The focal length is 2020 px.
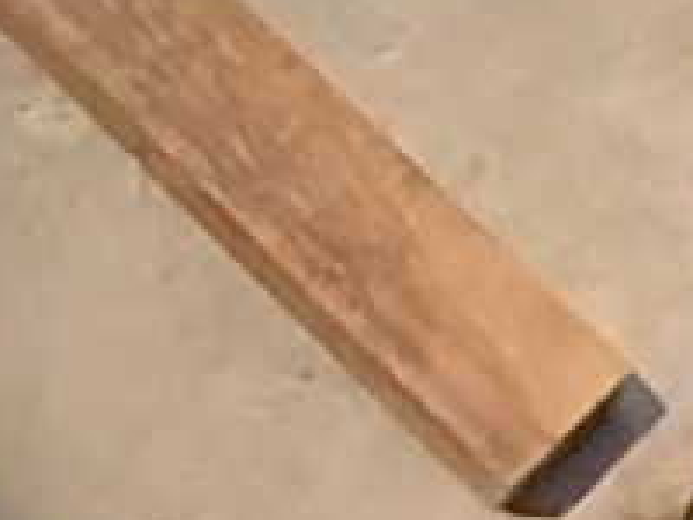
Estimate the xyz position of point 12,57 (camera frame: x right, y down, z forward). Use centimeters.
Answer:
(-15.5, -9.4, 93.1)

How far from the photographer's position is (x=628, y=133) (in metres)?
0.94

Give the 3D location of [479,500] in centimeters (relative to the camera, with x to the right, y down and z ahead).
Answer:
(5.7, 10.3, 87.2)

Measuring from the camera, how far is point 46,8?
2.884 ft

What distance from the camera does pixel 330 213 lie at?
856mm

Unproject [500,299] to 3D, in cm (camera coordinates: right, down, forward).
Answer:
(6.4, 1.7, 85.0)

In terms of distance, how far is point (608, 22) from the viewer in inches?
37.80

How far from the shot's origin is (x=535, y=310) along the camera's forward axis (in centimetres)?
85.3

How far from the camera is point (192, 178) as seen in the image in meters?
0.86

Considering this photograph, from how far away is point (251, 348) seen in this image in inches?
35.35

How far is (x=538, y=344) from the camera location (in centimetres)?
84.2

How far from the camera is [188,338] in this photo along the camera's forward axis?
901 mm
